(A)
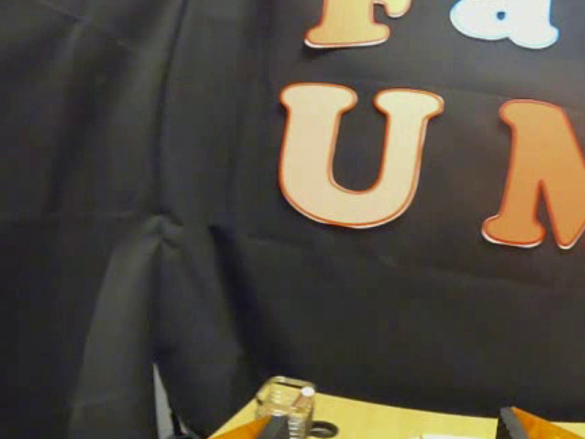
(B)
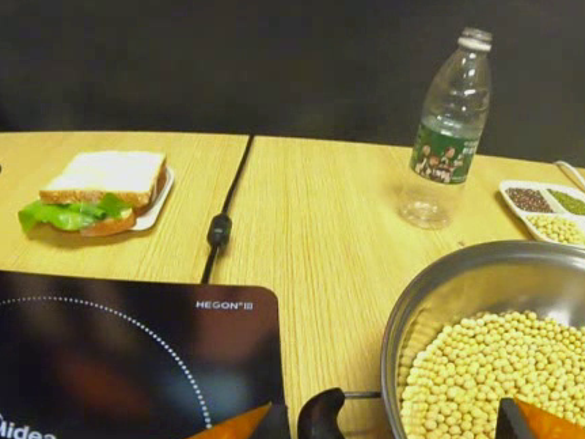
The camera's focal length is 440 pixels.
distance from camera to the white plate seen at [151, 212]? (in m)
It's about 0.407 meters away.

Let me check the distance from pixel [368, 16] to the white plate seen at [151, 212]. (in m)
Close to 0.441 meters.

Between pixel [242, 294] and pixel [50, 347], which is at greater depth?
Pixel [242, 294] is farther.

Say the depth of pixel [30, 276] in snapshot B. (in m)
It's about 0.261 meters away.

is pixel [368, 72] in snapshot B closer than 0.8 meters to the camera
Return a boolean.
True

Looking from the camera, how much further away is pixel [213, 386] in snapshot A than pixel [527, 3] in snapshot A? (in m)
My estimate is 0.225 meters.

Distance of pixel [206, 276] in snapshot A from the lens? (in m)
It's about 0.956 meters away.

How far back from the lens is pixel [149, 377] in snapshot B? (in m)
Approximately 0.207 meters.

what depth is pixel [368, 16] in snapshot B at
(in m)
Maybe 0.574 meters.

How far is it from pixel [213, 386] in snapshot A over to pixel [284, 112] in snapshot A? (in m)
0.732 meters or so.

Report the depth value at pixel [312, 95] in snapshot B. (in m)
0.649 meters from the camera.

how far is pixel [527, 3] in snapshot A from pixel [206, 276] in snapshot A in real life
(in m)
They're about 0.991 meters apart.

